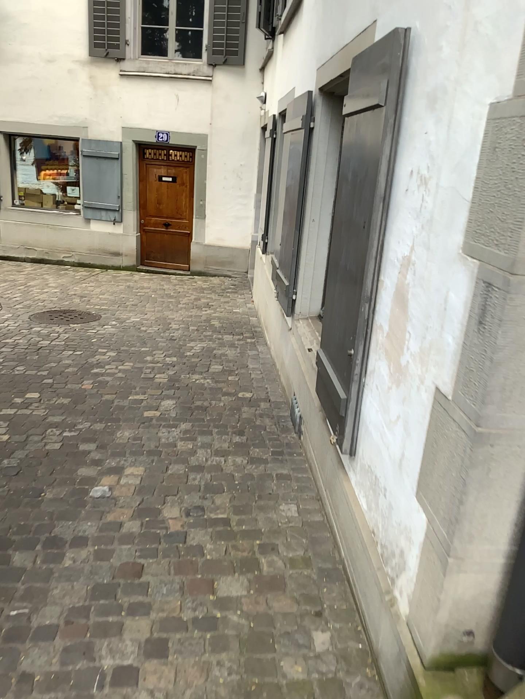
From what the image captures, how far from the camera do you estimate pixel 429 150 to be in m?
1.59

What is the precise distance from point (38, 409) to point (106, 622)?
2046 mm

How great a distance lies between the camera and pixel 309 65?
392 cm

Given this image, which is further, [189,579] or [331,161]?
[331,161]

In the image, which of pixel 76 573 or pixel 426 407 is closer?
pixel 426 407

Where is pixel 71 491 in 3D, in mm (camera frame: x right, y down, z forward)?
(-875, 689, 2670)

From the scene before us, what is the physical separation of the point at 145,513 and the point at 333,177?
70.5 inches

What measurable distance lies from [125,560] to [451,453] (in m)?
1.37

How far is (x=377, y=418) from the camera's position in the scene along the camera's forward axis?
1922 millimetres

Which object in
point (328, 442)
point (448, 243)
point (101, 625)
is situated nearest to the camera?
point (448, 243)

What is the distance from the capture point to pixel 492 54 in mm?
1232

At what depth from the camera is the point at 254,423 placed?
354 cm

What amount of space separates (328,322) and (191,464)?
1166mm

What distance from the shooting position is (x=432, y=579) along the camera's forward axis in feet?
4.71

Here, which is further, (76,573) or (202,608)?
(76,573)

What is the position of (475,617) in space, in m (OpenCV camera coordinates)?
(0.51, 0.65, 1.38)

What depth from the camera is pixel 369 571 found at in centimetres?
191

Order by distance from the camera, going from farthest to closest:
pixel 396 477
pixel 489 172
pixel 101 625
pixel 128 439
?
1. pixel 128 439
2. pixel 101 625
3. pixel 396 477
4. pixel 489 172

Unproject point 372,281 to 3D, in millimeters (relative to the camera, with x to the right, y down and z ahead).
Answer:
(384, -211, 2018)

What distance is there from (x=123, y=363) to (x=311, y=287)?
173 centimetres

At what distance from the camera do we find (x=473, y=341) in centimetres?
126

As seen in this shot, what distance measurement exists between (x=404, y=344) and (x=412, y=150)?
0.58 m

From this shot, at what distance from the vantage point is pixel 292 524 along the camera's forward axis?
2443 millimetres
